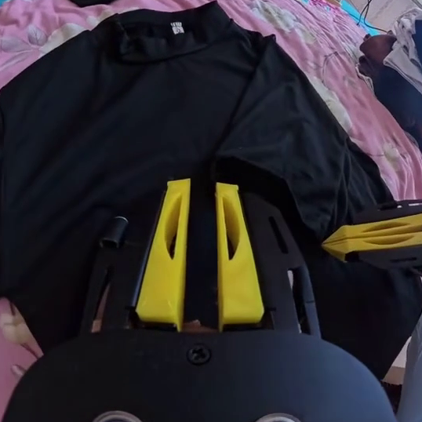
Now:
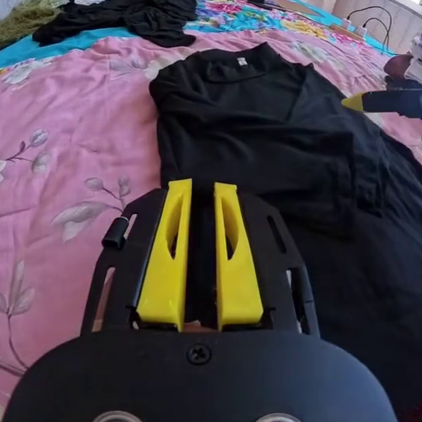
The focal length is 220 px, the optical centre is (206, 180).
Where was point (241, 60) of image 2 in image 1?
[177, 26]
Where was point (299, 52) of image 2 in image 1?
[260, 16]
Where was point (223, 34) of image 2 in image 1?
out of view
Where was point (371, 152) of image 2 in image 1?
[331, 174]
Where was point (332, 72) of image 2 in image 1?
[299, 47]
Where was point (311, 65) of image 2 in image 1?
[272, 36]
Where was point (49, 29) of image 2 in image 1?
out of view
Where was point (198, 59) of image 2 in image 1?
[112, 27]
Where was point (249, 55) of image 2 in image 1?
[189, 18]
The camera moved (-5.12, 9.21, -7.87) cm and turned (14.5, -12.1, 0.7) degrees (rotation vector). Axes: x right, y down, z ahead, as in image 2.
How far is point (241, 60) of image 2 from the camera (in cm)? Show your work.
Match in image 1: (177, 26)
Lens distortion: too large to triangulate
Depth by eye ~ 39.2 cm
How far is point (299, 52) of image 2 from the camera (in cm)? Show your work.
Match in image 1: (260, 16)
Lens distortion: too large to triangulate
Depth by eye ~ 48.0 cm
